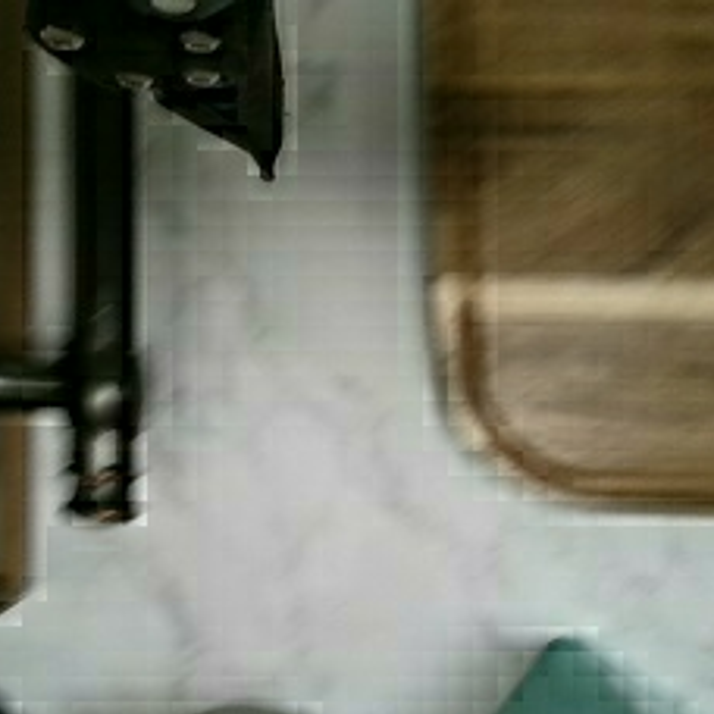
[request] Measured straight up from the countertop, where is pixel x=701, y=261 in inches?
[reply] 0.6 inches
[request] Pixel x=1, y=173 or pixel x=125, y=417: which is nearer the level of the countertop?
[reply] pixel x=1, y=173
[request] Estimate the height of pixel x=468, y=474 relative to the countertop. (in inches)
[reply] 0.0 inches
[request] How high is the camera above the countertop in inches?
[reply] 14.7 inches
